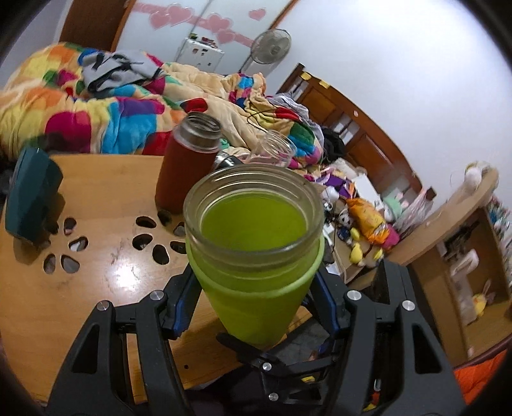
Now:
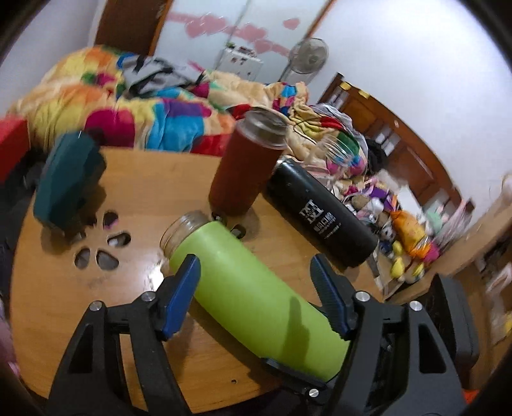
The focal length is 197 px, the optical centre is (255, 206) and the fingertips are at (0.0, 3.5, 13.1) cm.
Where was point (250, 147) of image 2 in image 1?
[184, 153]
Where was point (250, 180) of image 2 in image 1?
[187, 182]
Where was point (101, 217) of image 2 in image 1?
[62, 224]
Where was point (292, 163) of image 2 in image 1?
[232, 161]
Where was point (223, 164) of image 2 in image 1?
[163, 168]
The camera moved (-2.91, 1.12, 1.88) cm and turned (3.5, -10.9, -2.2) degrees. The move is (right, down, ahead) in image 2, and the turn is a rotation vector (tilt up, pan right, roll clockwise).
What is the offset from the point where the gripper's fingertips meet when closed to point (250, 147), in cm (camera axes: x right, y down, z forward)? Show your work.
Match in image 1: (184, 153)
Lens distortion: too large to triangulate
Estimated depth ~ 18.6 cm
Right of the camera ~ -0.6 cm
Down from the camera ~ -5.8 cm
From the fingertips = (right, down, depth) - fingertips = (-0.6, -5.8, 18.6) - (0.0, 3.5, 13.1) = (-0.6, -9.3, 5.5) cm
Is that point where the fingertips would close? no
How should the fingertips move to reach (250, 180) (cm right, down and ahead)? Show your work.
Match in image 1: (187, 182)
Lens distortion: too large to triangulate
Estimated depth ~ 21.6 cm
Right of the camera = (x - centre x) * depth / focal length = (250 - 255) * 21.6 / 197 = -0.5 cm
Down from the camera = (y - centre y) * depth / focal length = (180 - 206) * 21.6 / 197 = -2.9 cm
From the fingertips = (right, down, depth) - fingertips = (-0.5, -2.9, 21.6) - (0.0, 3.5, 13.1) = (-0.5, -6.4, 8.5) cm
Is that point where the fingertips would close? no
